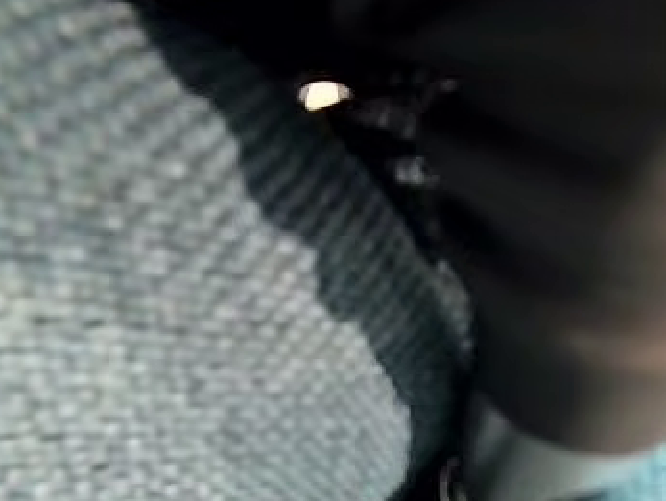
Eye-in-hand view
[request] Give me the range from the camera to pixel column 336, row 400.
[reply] 7.1 cm
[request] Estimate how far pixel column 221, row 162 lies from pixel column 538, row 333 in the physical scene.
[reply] 3.9 cm
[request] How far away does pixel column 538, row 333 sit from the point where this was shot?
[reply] 6.5 cm
